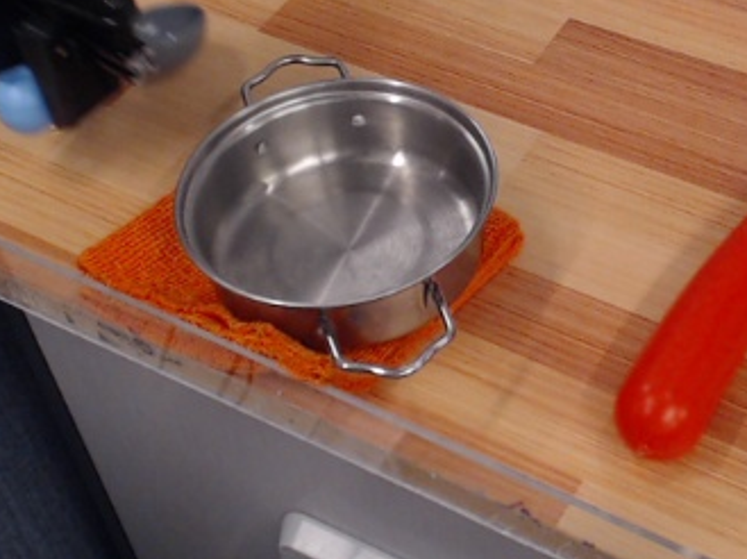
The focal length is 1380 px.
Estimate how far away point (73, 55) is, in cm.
44.1
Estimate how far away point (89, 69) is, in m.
0.464
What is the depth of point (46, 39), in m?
0.431
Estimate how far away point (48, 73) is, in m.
0.444
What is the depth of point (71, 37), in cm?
43.6
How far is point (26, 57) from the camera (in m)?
0.485
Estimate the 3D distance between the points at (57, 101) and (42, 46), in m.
0.029
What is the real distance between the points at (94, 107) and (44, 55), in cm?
4.1
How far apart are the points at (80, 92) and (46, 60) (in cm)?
2.8
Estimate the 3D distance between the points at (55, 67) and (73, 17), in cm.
1.8
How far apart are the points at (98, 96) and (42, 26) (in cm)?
4.6
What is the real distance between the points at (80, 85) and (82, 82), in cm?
0.1
